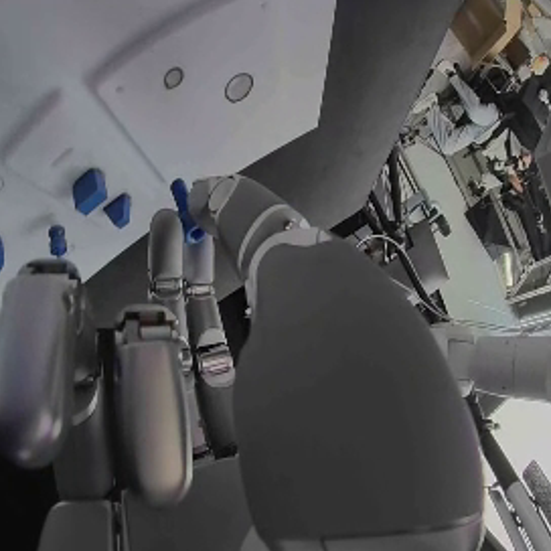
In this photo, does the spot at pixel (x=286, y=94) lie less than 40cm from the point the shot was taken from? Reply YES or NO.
YES
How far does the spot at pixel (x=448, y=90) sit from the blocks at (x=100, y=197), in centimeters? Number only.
314.1
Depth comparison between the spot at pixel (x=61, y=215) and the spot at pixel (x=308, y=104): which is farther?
spot at pixel (x=308, y=104)
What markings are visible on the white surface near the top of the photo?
Two thin, dark circular outlines are visible on the white surface.
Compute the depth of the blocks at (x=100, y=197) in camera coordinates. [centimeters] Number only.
15.8
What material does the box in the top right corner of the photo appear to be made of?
The box appears to be made of brown cardboard.
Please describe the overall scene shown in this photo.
A grey robotic hand with jointed fingers holds a small blue object beside a white surface on which several other blue pieces rest. In the background on the right, there is a cluttered workspace with cables, equipment and people.
